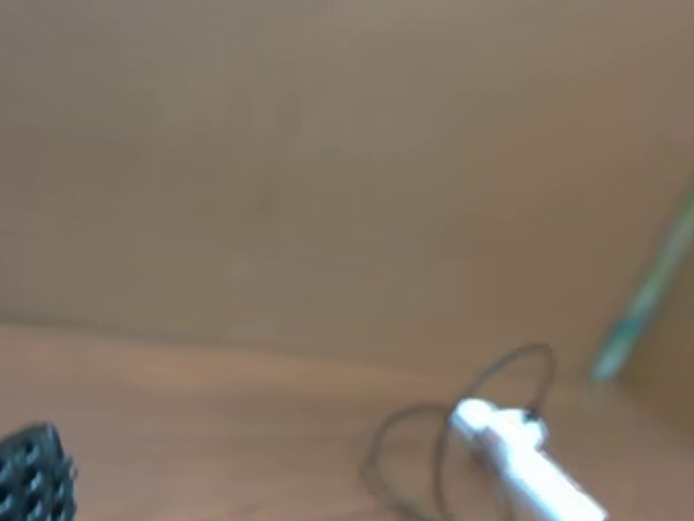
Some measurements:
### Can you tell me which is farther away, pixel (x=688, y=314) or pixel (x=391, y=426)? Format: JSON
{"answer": "pixel (x=688, y=314)"}

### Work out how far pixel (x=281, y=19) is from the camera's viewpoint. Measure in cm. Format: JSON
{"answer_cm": 64.8}

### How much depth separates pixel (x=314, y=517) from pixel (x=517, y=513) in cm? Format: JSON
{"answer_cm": 11.0}

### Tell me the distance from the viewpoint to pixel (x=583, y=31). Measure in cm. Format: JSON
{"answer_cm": 79.9}

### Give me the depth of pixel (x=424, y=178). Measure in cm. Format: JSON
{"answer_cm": 80.4}

